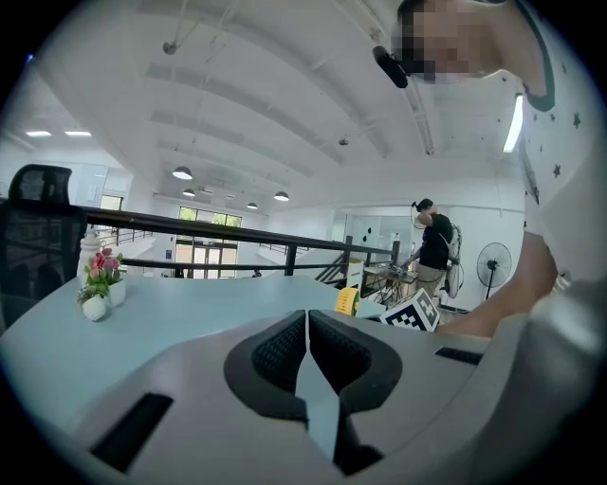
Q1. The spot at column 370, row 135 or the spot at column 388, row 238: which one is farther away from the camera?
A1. the spot at column 388, row 238

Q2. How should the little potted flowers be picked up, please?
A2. Gently, by the white pot.

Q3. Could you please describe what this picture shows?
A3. A wide-angle view from a gripper over a pale blue table in a bright white hall, with a small potted plant, a black railing and people nearby.

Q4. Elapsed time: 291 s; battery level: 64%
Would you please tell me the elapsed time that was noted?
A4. 291 s

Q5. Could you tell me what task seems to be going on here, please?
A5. Someone seems to be using a gripper at a table, though the exact task isn't clear.

